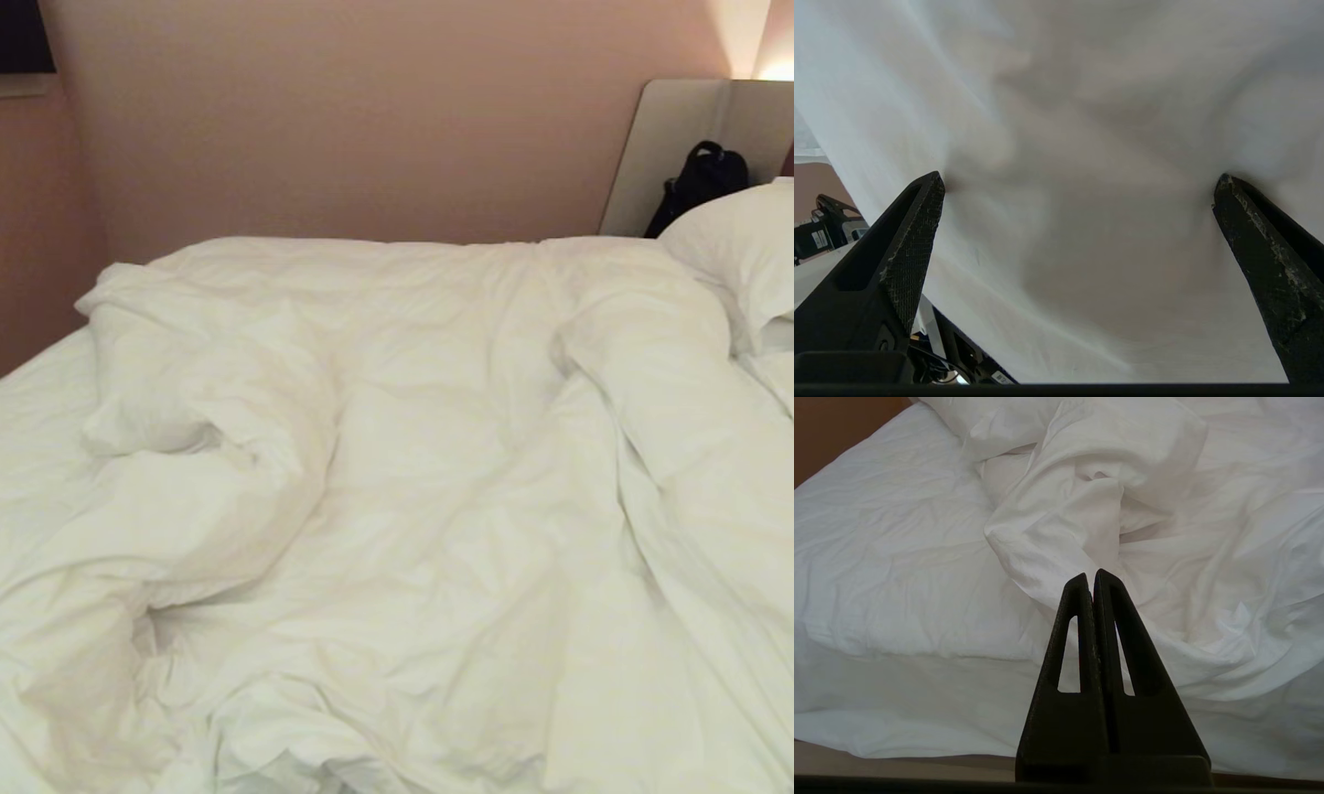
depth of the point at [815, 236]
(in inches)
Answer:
approximately 29.4 in
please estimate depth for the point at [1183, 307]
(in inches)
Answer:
approximately 5.5 in
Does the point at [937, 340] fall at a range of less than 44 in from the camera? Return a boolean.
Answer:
true
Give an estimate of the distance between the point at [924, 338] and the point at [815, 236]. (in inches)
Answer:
approximately 14.6 in
